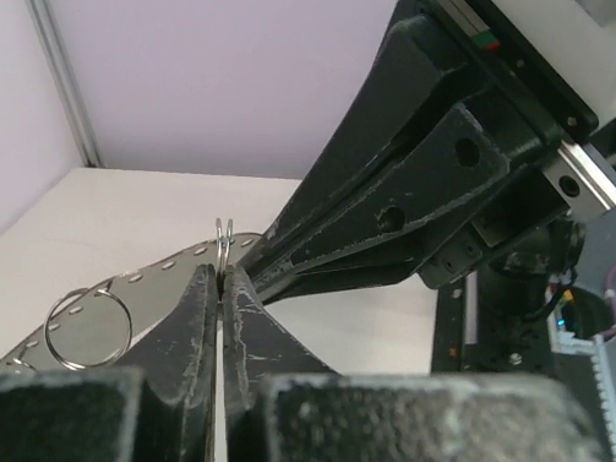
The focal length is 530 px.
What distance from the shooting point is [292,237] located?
0.597 ft

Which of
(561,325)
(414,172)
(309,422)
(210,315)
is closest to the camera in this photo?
(309,422)

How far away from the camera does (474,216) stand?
0.178 meters

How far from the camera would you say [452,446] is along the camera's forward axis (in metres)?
0.033

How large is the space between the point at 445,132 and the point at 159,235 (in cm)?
71.2

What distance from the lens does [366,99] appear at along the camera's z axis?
0.530 feet

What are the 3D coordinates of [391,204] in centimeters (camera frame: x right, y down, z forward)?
(2.4, -0.8, 16.4)

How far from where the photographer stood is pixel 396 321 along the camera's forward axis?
2.099 ft

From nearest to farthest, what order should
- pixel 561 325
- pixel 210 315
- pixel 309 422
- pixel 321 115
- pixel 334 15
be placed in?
pixel 309 422 → pixel 210 315 → pixel 561 325 → pixel 334 15 → pixel 321 115

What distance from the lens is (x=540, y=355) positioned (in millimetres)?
581

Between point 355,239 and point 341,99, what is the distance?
28.61 inches

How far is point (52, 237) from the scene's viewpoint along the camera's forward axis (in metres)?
0.824

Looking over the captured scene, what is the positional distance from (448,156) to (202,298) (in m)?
0.077

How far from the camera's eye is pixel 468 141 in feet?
0.470

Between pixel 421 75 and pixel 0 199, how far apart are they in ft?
2.916

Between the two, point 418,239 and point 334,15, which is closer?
point 418,239

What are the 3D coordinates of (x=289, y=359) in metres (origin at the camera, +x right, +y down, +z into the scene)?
(-0.003, 0.020, 0.084)

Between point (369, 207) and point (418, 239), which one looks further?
point (418, 239)

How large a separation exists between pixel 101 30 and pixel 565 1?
913 mm

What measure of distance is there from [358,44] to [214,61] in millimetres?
241

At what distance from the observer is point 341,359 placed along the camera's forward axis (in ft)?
1.966

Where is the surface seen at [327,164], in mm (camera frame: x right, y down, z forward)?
(6, -22, 175)

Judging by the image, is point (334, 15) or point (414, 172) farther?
point (334, 15)
